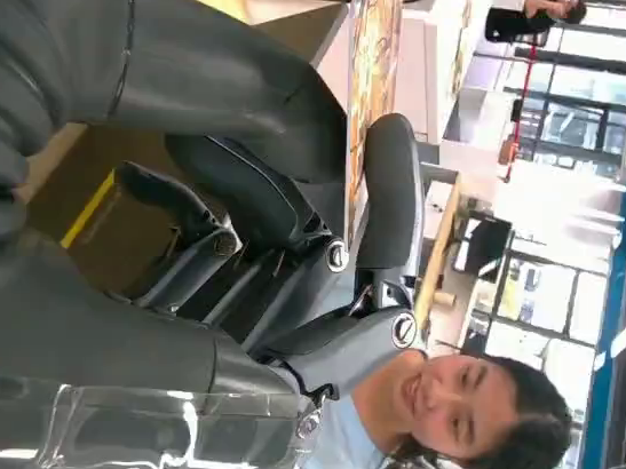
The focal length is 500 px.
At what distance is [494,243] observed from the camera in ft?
8.700

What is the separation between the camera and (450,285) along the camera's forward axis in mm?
2721

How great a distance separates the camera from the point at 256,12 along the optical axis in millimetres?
616

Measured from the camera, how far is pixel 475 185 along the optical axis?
272.2 centimetres

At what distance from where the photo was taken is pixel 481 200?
2.703 m

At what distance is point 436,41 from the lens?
1.776 ft

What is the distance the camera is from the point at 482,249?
2668 millimetres

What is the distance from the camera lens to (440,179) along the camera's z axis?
8.829ft
